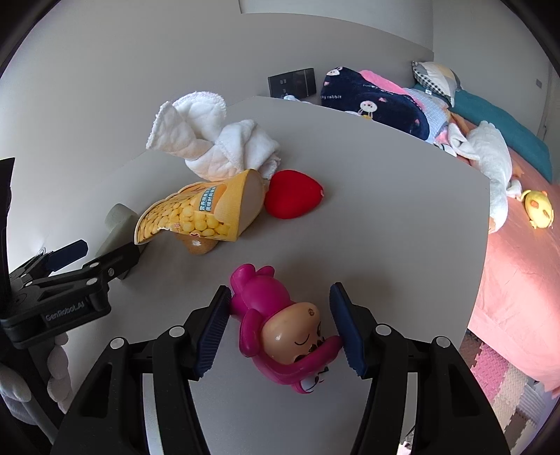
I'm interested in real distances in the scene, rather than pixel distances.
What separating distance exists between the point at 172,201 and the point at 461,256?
232 mm

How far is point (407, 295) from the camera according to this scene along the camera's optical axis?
0.401ft

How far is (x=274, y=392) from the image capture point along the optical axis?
3.89 inches

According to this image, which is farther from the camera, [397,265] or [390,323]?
[397,265]

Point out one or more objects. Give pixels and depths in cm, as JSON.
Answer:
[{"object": "pink toy", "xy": [280, 329], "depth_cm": 8.0}, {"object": "corn-print cup", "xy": [199, 217], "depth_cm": 12.1}]

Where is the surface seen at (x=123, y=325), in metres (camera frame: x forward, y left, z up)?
(0.129, 0.128, -0.073)

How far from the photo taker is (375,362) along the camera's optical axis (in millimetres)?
60

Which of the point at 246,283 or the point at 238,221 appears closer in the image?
the point at 246,283

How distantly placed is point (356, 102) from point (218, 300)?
20.77 inches

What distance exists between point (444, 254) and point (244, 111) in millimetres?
386

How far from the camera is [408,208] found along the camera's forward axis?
0.547 feet

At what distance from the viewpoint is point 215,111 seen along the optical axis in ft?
0.504

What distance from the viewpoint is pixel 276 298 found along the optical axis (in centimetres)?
9.4

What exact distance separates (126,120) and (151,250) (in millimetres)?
273

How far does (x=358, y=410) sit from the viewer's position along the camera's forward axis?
8.5 cm

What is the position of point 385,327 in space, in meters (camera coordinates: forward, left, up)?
(0.073, -0.042, -0.036)

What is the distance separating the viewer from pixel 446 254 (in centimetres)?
13.4

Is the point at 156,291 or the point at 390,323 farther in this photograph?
the point at 156,291
